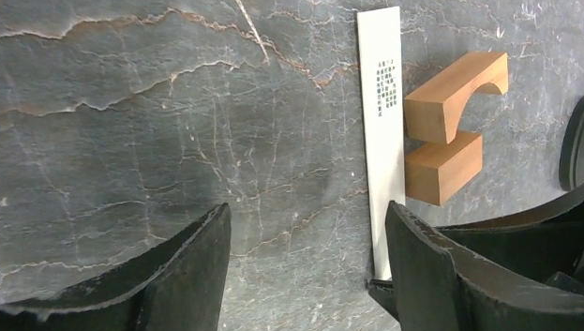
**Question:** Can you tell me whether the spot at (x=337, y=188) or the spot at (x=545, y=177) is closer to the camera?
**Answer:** the spot at (x=337, y=188)

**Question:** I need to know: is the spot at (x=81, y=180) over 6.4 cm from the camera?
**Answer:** yes

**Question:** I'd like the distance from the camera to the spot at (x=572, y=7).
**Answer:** 36.4 cm

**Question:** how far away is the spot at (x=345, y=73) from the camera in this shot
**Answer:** 18.6 cm

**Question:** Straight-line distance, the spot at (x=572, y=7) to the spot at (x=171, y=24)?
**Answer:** 39.7 cm

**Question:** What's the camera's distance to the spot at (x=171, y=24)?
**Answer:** 13.1 cm

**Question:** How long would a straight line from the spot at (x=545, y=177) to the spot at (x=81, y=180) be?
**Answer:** 43.5 cm

